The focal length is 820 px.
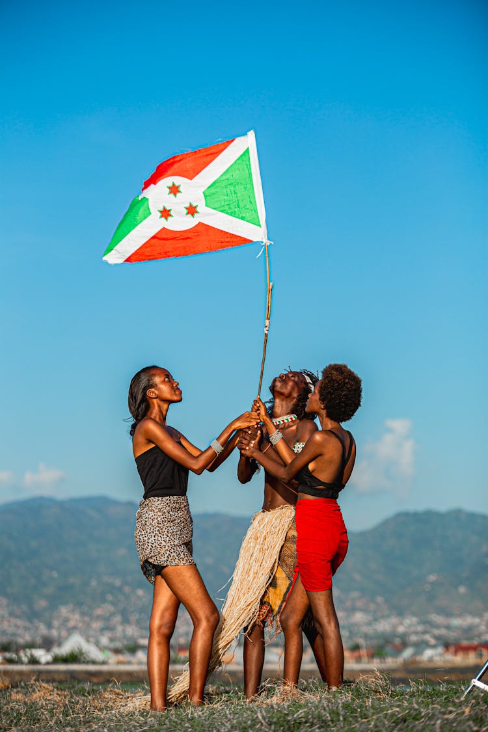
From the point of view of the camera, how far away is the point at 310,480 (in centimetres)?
580

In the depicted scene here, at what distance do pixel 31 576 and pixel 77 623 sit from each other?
18047 mm

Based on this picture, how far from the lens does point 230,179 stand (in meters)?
6.94

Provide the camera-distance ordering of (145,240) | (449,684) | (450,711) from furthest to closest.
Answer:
(145,240), (449,684), (450,711)

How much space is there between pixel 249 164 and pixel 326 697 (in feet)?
13.9

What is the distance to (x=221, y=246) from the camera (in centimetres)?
686

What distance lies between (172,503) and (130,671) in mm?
5661

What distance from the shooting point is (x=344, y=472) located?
593 centimetres

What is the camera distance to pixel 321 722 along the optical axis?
427cm

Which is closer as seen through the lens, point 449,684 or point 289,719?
point 289,719

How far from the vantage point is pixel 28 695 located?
7.13 meters

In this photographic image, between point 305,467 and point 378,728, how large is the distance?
2102 mm

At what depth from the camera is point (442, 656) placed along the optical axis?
13.7 metres

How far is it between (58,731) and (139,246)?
3799 mm

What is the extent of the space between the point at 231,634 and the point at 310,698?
1.35 metres

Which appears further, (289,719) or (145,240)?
(145,240)

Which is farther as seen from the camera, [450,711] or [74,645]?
[74,645]

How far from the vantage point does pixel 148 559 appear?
5.92 metres

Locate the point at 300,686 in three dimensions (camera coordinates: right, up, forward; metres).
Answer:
(0.43, -2.43, 6.22)

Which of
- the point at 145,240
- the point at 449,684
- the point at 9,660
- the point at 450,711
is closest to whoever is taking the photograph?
the point at 450,711

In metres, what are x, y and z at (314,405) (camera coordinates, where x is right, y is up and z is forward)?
(0.52, -0.29, 6.07)

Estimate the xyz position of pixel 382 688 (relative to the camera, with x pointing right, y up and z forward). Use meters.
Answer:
(0.93, -2.16, 5.52)

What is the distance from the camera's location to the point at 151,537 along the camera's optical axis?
5871mm
